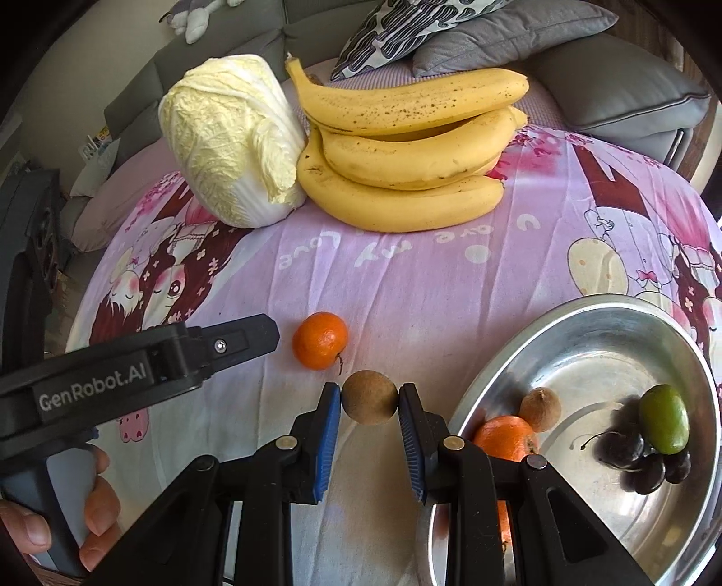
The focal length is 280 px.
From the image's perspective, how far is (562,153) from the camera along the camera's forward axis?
207mm

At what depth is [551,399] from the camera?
0.118 meters

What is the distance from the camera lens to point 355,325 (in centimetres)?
18.2

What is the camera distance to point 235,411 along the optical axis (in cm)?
17.7

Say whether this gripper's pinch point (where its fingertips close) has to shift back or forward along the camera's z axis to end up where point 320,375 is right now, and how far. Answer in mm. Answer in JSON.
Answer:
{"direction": "forward", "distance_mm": 45}

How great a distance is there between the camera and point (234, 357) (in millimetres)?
100

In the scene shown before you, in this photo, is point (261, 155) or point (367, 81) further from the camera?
point (367, 81)

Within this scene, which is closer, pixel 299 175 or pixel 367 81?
pixel 299 175

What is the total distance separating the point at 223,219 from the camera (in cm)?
22.2

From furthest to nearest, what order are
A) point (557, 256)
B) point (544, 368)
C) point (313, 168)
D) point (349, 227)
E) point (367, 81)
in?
1. point (367, 81)
2. point (349, 227)
3. point (313, 168)
4. point (557, 256)
5. point (544, 368)

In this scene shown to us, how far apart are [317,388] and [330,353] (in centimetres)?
2.8

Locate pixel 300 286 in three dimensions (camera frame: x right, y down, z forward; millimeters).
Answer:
(-49, -24, 204)

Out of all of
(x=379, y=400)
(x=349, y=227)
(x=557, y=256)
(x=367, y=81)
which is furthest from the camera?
(x=367, y=81)

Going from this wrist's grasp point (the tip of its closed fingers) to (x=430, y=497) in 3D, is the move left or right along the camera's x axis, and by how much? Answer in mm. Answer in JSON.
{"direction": "right", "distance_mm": 17}

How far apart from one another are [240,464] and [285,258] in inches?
7.02

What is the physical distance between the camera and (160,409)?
194 mm

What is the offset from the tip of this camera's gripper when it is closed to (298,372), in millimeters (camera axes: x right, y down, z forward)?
(-46, 0, 49)

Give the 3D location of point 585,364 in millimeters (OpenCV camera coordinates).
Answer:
(137, 29, 132)

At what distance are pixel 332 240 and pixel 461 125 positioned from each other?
0.138 metres

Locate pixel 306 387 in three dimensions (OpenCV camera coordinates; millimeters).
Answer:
(-39, 45, 173)

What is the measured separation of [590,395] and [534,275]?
88mm

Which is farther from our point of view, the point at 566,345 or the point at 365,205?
the point at 365,205

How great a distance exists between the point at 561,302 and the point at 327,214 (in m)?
0.196

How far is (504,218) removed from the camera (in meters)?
0.190

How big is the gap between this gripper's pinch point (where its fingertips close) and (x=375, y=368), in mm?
39

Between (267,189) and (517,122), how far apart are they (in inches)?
8.65

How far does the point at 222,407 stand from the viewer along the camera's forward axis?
181mm
